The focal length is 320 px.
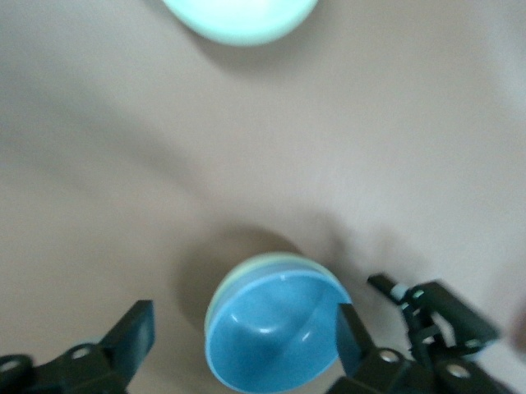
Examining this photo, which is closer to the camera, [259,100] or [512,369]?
[259,100]

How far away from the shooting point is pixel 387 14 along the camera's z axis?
291mm

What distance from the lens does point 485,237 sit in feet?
1.203

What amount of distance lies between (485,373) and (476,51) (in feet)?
1.078

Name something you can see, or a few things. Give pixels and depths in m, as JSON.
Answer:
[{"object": "blue bowl", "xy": [276, 332], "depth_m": 0.326}]

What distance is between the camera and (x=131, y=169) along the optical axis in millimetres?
287

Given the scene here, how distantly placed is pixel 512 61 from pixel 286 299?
1.089 ft

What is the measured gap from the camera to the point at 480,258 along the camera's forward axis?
372 mm

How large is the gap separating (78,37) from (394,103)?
287 millimetres

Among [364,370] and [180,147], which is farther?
[180,147]

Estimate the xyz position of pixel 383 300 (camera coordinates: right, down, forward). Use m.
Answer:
(0.135, 0.114, 0.362)

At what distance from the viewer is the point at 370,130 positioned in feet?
1.032

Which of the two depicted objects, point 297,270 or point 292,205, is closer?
point 297,270

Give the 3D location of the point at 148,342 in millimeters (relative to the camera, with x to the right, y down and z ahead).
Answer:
(-54, 65, 146)

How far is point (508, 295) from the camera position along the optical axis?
391 mm

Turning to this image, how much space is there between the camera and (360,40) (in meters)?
0.293

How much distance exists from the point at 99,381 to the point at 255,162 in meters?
0.238

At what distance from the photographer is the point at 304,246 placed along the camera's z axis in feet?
1.087
